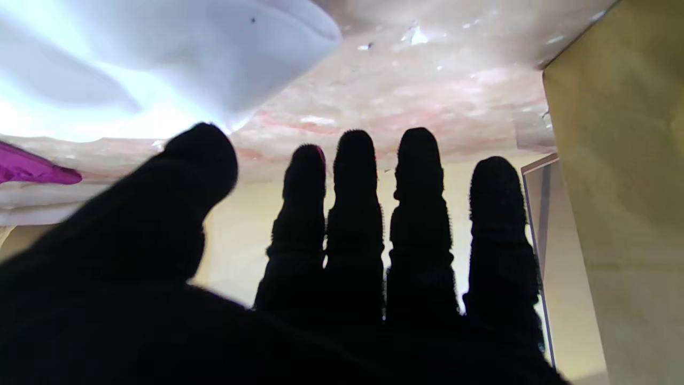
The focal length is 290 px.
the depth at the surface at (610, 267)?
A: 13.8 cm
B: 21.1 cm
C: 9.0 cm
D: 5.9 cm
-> A: 13.8 cm
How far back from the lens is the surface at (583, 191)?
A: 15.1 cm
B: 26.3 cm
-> A: 15.1 cm
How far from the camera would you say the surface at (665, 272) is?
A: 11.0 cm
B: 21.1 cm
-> A: 11.0 cm
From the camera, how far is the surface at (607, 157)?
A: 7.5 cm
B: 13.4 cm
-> B: 13.4 cm
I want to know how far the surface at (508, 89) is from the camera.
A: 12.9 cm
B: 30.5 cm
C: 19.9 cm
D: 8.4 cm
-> C: 19.9 cm
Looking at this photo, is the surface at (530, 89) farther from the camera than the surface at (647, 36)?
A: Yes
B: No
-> A: Yes
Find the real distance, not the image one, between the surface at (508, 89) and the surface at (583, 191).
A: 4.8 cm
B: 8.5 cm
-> B: 8.5 cm
